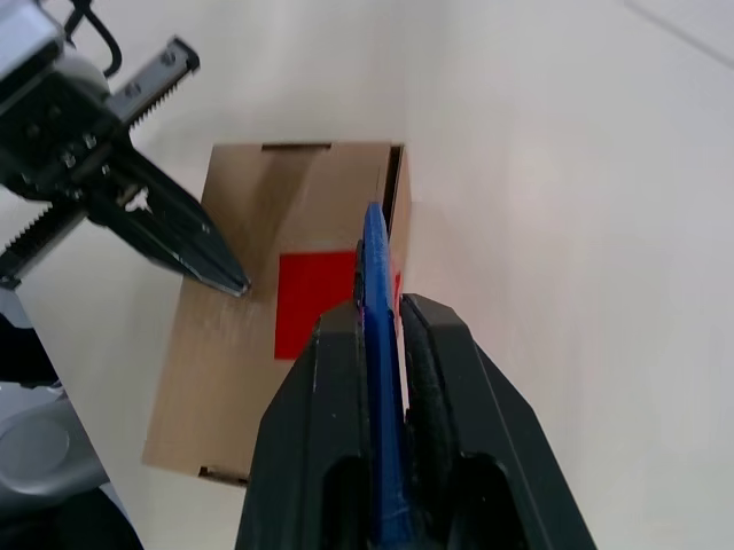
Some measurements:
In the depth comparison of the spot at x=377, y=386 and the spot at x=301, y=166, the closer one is the spot at x=377, y=386.
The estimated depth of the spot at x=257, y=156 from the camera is 0.199 metres.
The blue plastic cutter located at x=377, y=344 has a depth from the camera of 0.083 metres.
